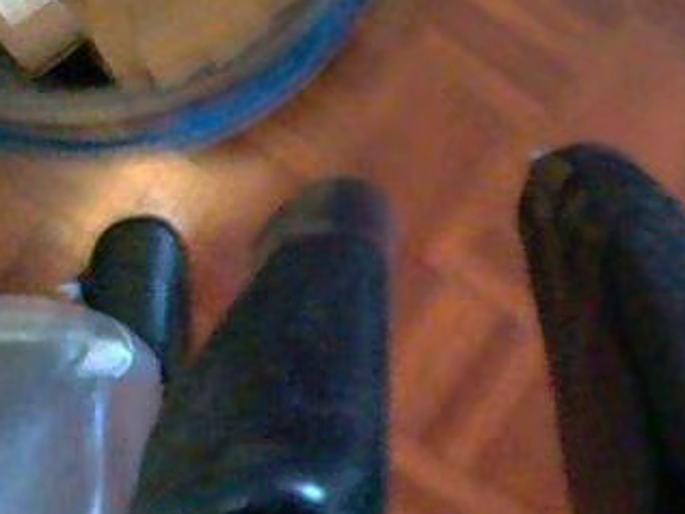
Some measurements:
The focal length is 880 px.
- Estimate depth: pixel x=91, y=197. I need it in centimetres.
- Looks like 65 centimetres.
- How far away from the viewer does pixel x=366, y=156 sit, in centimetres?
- I'd say 66 centimetres.
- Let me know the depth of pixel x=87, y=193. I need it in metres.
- Approximately 0.65 metres.
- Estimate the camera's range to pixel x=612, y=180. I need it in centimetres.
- Roughly 8 centimetres.
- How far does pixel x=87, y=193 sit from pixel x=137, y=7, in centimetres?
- Straight line: 21 centimetres.
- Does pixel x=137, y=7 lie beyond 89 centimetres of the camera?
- Nope.
